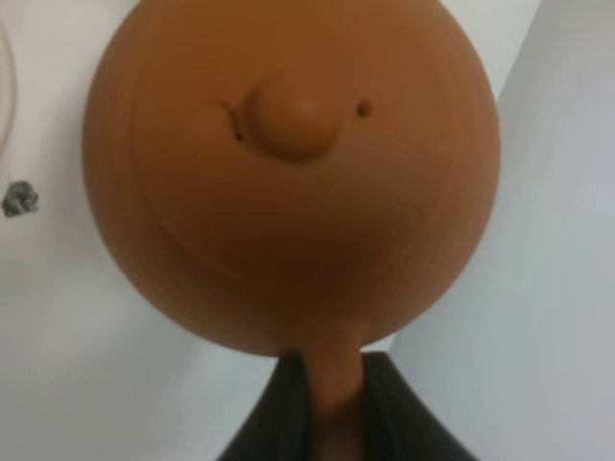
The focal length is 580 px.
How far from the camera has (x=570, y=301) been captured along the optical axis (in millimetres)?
366

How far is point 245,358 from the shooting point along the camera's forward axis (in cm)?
25.2

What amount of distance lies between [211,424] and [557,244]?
0.825ft

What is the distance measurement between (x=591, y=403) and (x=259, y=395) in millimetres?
203

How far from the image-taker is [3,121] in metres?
0.107

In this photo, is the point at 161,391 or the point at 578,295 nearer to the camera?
the point at 161,391

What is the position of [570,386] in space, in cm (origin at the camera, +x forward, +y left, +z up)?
(35.2, -15.5, -9.2)

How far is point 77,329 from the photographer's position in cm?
18.0

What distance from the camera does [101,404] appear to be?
0.644 ft

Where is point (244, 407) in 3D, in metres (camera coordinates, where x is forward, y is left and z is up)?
(0.262, 0.029, -0.078)

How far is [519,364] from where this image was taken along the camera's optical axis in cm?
36.9

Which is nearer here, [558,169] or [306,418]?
[306,418]

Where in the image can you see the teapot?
(289, 173)

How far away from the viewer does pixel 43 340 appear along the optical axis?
172 mm

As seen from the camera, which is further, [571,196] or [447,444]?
[571,196]

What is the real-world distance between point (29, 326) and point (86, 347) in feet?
0.073

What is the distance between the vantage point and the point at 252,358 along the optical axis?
0.256 m

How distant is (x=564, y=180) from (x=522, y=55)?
99 millimetres
